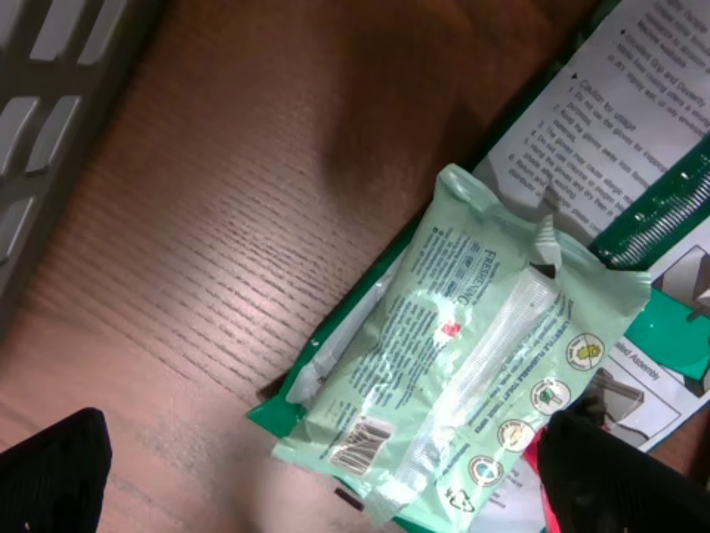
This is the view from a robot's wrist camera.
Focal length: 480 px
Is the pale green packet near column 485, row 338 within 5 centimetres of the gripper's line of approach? No.
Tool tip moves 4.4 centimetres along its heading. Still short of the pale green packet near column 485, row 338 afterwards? Yes.
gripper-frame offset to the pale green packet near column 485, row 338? 5.7 centimetres to the right, 2.1 centimetres down, 6.5 centimetres forward.
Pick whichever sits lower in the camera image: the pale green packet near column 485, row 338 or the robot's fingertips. The robot's fingertips.
